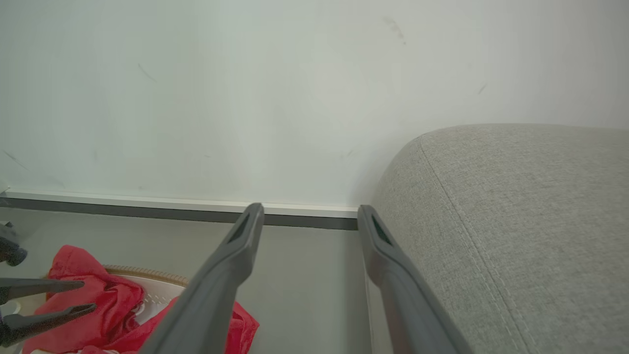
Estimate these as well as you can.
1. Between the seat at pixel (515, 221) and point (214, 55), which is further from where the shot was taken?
Point (214, 55)
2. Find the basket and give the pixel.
(148, 272)
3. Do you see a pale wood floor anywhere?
No
